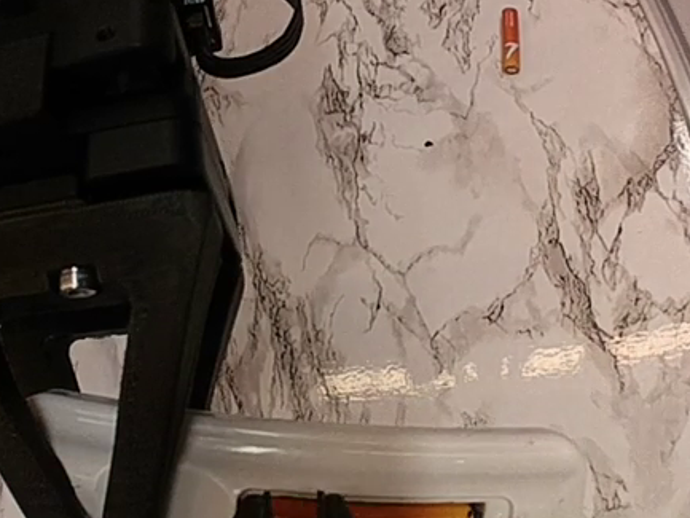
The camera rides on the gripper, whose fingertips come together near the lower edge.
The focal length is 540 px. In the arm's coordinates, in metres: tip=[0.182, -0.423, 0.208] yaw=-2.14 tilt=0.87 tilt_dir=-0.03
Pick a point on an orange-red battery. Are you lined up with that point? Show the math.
Orange-red battery: at (510, 18)
Spot straight below the gripper: (299, 515)
Error right in the picture ≈ 0.045 m
Error up in the picture ≈ 0.234 m
Picture right, in the arm's axes = (cos(yaw), sin(yaw)) = (cos(-2.14), sin(-2.14)) = (-0.539, -0.842)
Picture up, in the arm's axes = (-sin(yaw), cos(yaw)) = (0.842, -0.539)
Move = error right × picture right + error up × picture up = 0.045 × (-0.539, -0.842) + 0.234 × (0.842, -0.539) = (0.173, -0.164) m
New position = tip + move = (0.182, -0.423) + (0.173, -0.164) = (0.355, -0.587) m
Length of the move = √(0.173² + (-0.164)²) = 0.238 m
Lined up (within 0.02 m)? 0.238 ≥ 0.02, so no
